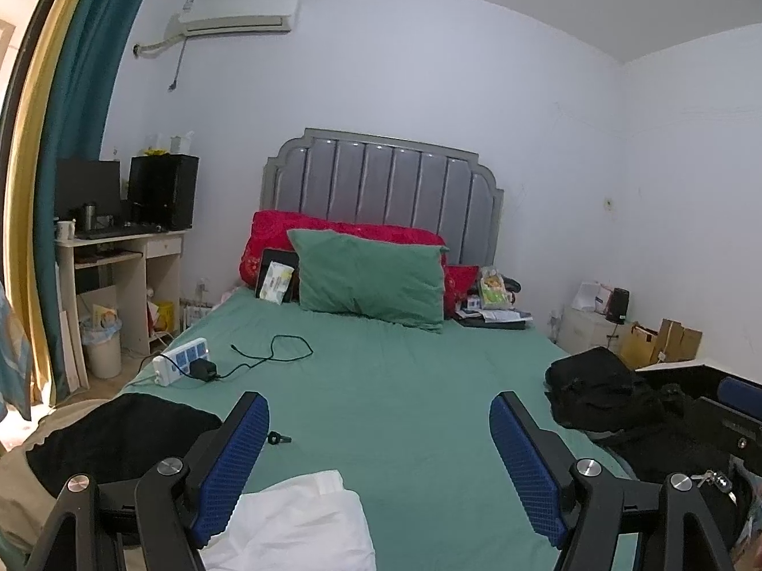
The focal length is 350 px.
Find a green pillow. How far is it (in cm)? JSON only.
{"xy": [382, 281], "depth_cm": 145.4}
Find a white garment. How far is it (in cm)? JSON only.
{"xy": [299, 536], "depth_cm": 36.9}
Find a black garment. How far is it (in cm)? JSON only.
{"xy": [118, 441], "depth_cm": 40.5}
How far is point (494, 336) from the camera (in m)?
1.460
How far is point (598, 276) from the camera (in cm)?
232.1
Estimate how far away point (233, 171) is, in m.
1.924
